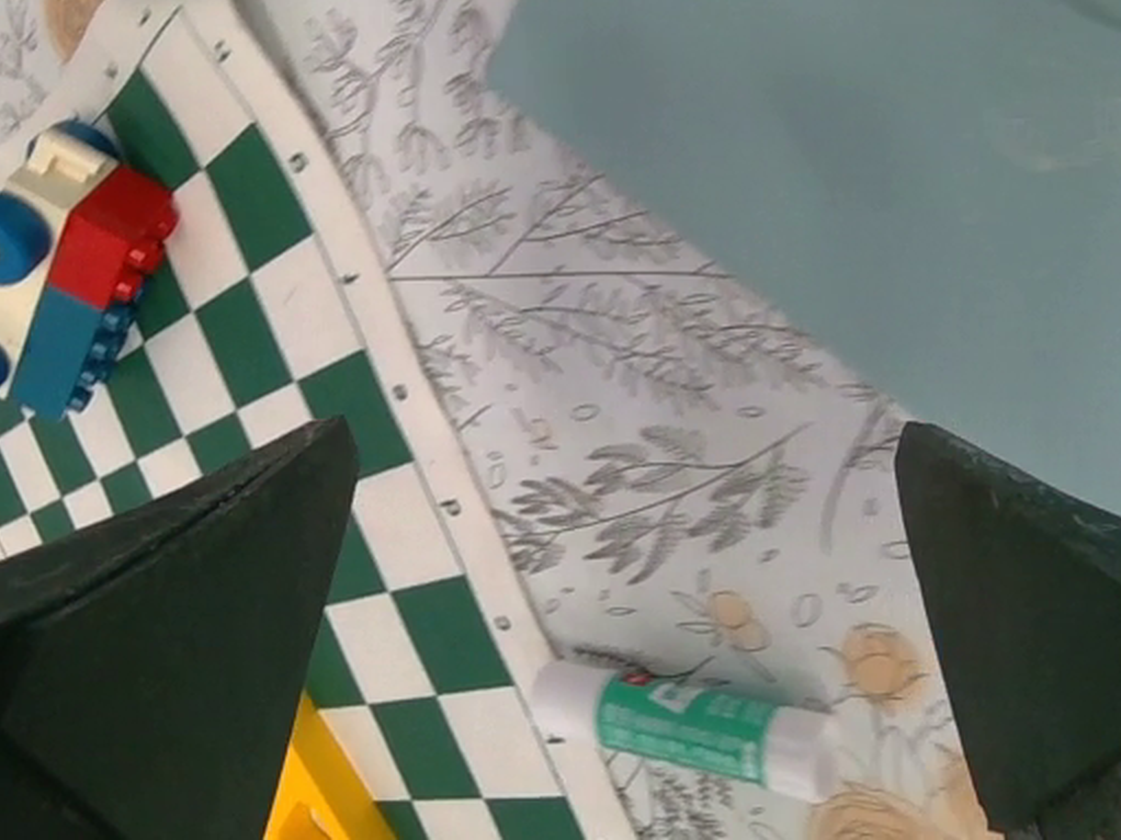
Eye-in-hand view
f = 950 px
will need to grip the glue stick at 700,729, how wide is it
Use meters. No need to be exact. 0.02 meters
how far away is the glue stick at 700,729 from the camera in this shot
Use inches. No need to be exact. 9 inches
